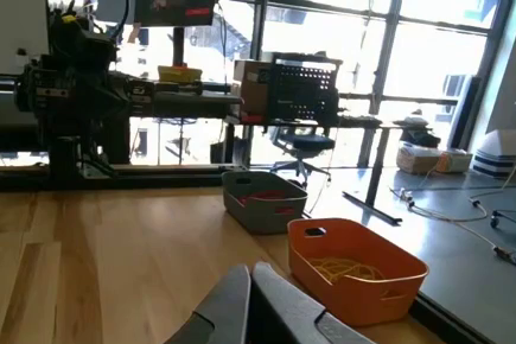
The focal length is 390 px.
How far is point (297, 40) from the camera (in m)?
3.659
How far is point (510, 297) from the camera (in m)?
2.125
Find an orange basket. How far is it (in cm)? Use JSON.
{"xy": [365, 301], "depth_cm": 36.8}
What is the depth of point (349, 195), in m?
3.593
